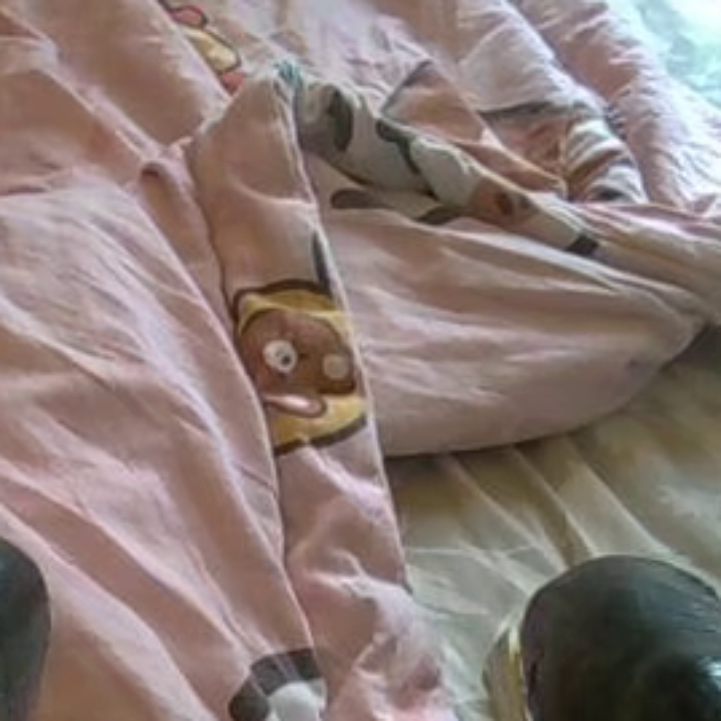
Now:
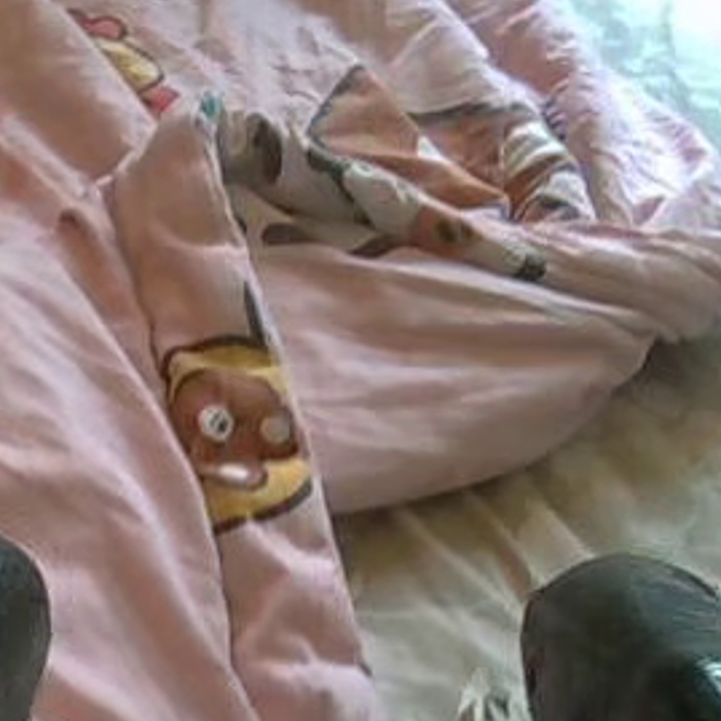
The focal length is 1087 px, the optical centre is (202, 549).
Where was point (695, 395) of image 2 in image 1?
out of view
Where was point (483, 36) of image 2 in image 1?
[550, 41]
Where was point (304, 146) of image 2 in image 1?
[374, 117]
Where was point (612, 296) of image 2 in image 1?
[662, 273]
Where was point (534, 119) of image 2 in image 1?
[596, 117]
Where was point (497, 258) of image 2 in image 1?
[552, 231]
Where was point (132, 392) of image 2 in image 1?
[204, 322]
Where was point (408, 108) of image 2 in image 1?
[475, 105]
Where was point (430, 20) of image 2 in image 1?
[499, 23]
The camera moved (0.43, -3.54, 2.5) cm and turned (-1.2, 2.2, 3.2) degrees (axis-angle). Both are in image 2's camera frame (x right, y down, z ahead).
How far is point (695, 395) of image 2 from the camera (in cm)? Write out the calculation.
In image 1: out of view, so can't triangulate
Depth by eye ≈ 53.4 cm
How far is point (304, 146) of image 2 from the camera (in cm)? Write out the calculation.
In image 1: (374, 117)
Lens distortion: small
Corrected for the turn = (374, 117) rotated by (1.2, -2.2, -3.2) degrees = (308, 85)
Parallax in y = 85 − 146 = -61 px
Pixels from centre = 85 − 549 = -464 px
Depth = (focal length × move down − pixels from centre × move ahead) ÷ parallax = (1087 × (-3.54) − (-464) × 2.5) ÷ (-61) = (-3847.98 − (-1160)) ÷ (-61) = -2687.98 ÷ (-61) = 44.1 cm
